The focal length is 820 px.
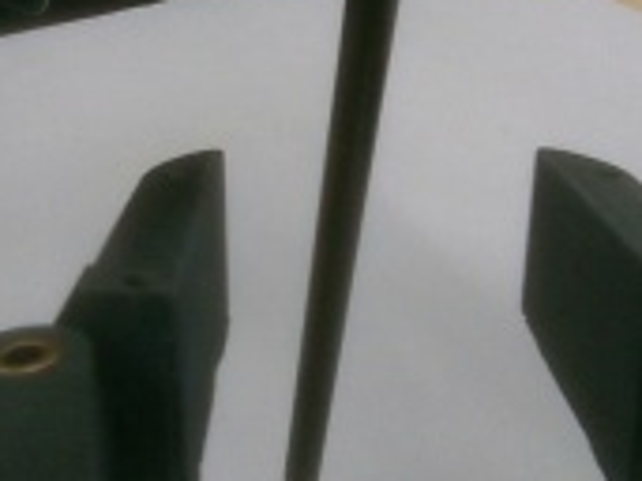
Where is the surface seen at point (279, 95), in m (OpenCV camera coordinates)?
(-0.021, -0.073, 0.402)

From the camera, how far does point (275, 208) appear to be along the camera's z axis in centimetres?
33.0

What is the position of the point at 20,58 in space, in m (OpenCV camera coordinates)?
(-0.165, -0.101, 0.439)

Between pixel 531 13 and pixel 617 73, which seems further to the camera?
pixel 531 13

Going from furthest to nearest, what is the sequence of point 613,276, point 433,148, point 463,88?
point 463,88 → point 433,148 → point 613,276

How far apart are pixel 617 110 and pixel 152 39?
253mm

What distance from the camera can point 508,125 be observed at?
1.238 ft

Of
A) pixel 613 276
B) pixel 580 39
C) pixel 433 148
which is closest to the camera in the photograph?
pixel 613 276

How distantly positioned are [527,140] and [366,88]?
29.0 cm

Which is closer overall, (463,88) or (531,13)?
(463,88)

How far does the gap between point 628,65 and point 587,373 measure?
37.2cm

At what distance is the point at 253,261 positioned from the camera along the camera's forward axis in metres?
0.304

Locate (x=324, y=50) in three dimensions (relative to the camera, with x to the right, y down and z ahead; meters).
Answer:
(0.002, -0.105, 0.441)

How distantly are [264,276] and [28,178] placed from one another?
0.124m

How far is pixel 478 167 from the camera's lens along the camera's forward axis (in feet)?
1.148

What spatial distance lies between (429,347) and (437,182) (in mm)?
95

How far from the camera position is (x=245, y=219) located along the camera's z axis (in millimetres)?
324

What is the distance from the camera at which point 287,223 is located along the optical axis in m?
0.323

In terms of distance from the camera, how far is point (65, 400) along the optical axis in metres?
0.057

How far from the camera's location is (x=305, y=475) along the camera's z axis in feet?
0.426

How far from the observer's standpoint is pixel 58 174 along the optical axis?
0.352 meters

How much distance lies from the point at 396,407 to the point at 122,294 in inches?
7.63

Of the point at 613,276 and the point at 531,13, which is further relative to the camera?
the point at 531,13
